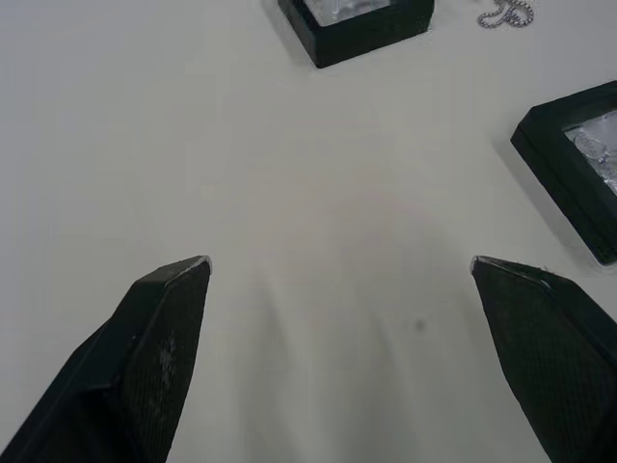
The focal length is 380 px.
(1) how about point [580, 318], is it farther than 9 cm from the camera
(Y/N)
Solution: N
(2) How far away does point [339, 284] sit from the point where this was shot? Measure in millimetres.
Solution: 152 mm
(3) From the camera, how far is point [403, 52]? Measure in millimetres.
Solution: 209 mm
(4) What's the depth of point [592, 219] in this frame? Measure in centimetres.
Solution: 14 cm
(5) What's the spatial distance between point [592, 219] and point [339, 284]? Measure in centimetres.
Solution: 10 cm
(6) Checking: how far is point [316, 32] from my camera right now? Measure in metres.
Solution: 0.19 m
